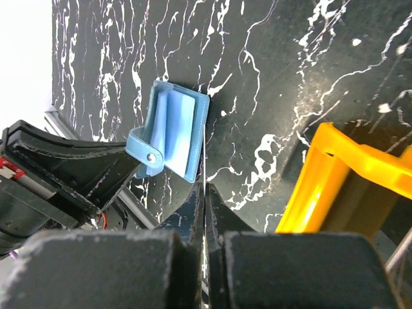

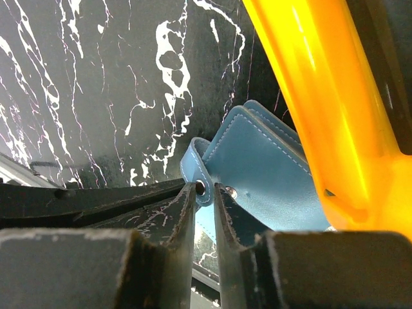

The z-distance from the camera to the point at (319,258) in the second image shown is 32 mm.
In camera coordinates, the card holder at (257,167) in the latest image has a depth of 129 mm.
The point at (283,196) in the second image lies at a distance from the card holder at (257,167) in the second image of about 20 mm.
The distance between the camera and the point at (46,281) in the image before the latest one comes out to 31 mm.
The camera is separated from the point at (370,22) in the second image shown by 92 mm.
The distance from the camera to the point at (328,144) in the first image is 147 mm.
